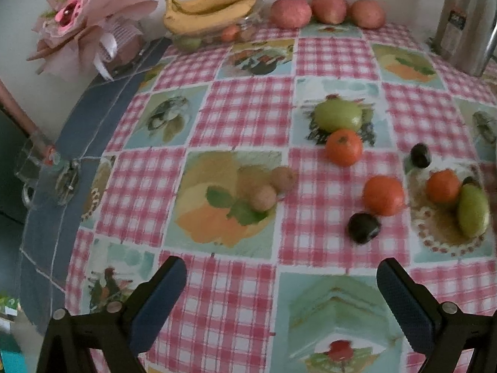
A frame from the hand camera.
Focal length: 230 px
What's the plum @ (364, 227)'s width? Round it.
3 centimetres
